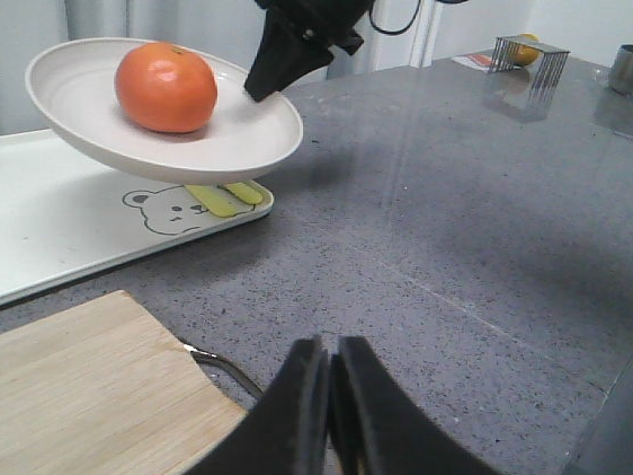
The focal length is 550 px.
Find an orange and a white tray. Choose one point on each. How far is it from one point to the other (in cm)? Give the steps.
Orange: at (166, 89), depth ≈ 39.3 cm
White tray: at (55, 217), depth ≈ 49.0 cm
Offset in the image plane ≈ 15.1 cm
Depth offset = 49.0 − 39.3 = 9.7 cm
Straight-line distance = √(offset in the image plane² + depth offset²) = √(15.1² + 9.7²) = 17.9 cm
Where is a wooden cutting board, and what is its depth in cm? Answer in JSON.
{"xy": [91, 406], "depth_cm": 31.2}
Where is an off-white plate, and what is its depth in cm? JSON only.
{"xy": [249, 135], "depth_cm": 46.4}
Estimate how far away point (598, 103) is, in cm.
112.4
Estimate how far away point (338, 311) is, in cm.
43.8
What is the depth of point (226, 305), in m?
0.427
